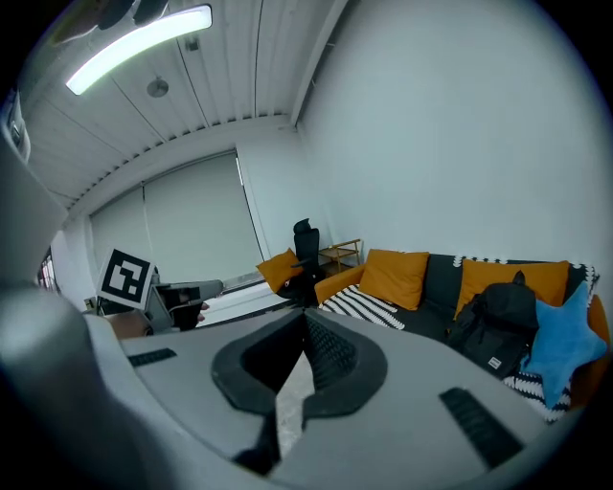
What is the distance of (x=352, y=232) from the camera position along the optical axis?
1.562m

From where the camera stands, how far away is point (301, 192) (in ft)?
6.599

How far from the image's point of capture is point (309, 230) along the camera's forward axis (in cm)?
173.0

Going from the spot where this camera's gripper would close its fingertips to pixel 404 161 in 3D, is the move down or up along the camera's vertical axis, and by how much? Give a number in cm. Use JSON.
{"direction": "up", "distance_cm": 57.7}

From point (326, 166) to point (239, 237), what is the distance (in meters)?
1.535

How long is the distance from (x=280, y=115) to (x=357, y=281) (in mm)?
2578

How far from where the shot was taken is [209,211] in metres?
1.861

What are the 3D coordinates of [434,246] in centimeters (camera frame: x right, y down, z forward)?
(81.0, 3.2, 73.9)

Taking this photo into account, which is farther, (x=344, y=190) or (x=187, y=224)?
(x=187, y=224)

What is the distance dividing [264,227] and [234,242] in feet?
1.764

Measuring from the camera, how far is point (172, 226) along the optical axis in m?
1.702

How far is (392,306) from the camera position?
2.661ft

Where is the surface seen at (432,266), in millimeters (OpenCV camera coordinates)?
(787, 156, 728)

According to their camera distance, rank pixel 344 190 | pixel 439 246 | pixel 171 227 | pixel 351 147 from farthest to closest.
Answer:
pixel 171 227, pixel 344 190, pixel 351 147, pixel 439 246

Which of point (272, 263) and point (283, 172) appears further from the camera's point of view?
point (283, 172)

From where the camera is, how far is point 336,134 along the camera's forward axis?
1.288 m

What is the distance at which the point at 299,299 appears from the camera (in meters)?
1.687

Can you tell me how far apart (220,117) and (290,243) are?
2076mm

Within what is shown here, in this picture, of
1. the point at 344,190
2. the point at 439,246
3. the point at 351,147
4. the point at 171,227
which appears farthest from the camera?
the point at 171,227

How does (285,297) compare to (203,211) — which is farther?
(203,211)

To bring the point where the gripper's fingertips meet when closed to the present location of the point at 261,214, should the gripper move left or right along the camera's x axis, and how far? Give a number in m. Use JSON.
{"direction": "left", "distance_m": 0.598}

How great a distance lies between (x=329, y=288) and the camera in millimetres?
1202

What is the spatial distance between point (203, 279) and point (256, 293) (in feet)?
2.821

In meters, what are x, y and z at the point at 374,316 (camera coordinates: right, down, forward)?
(0.431, 0.469, 0.799)

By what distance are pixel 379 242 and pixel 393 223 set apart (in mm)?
246

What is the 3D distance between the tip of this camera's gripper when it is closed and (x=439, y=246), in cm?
102.1

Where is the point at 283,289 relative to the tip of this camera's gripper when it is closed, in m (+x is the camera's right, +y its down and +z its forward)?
(-0.240, 0.487, 1.464)
